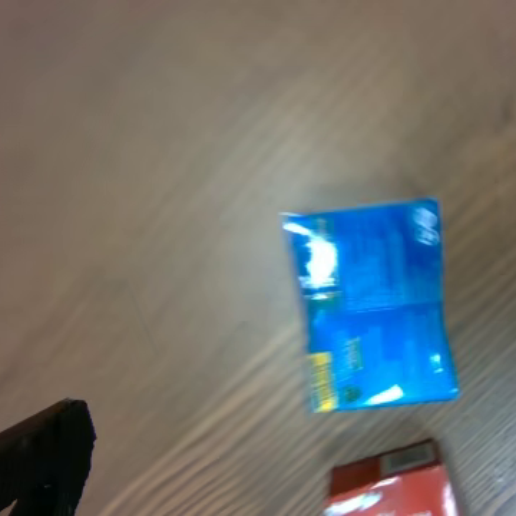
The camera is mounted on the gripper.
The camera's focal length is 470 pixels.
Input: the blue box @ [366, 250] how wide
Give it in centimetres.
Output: about 7 cm
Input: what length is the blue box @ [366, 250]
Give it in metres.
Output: about 0.11 m
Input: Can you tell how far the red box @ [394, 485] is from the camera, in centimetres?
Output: about 26 cm
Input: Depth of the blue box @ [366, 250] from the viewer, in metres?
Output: about 0.25 m
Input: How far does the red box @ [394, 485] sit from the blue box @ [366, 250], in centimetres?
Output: about 13 cm
